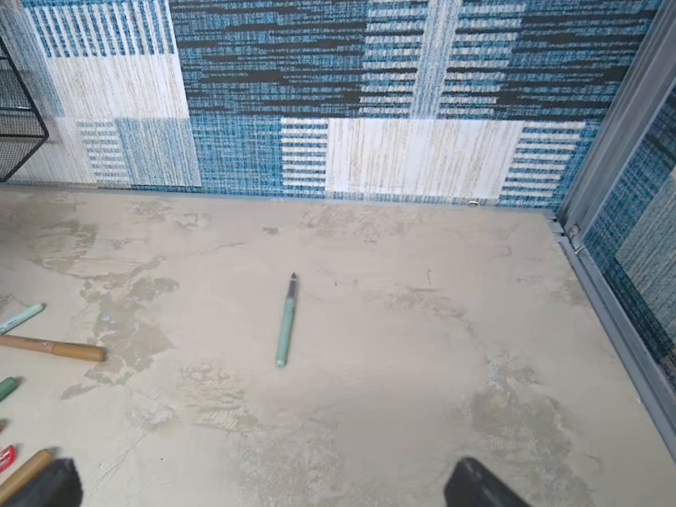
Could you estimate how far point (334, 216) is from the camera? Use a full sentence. Along the camera's viewing axis, point (334, 216) is 22.4 inches out.
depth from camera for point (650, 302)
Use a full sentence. From the viewpoint of this photo, point (650, 302) is 19.7 inches away.
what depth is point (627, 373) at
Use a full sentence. Along the camera's viewing axis, point (627, 373) is 16.5 inches out.
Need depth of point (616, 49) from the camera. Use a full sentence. The distance from the camera to point (616, 49) is 20.2 inches.
